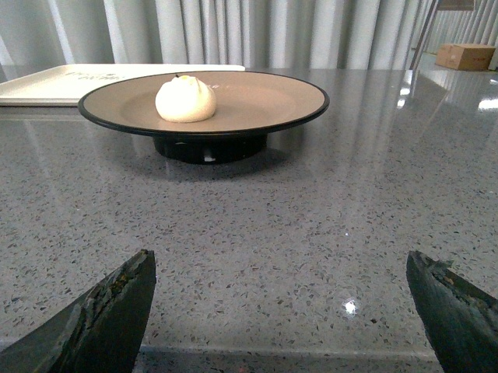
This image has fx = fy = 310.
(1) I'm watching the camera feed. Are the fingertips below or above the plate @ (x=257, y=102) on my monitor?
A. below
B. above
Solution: A. below
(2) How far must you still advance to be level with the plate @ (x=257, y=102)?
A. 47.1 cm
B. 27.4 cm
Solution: B. 27.4 cm
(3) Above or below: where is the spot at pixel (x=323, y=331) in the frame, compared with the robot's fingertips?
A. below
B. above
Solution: A. below
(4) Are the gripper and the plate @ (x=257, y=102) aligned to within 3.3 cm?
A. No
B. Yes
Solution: B. Yes
